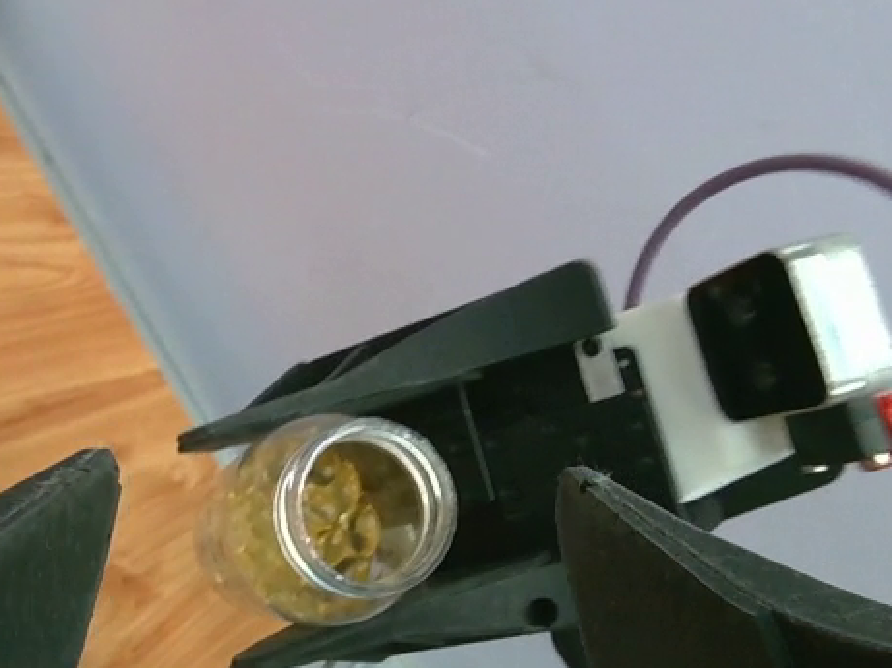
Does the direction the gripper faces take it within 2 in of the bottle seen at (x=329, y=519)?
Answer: Yes
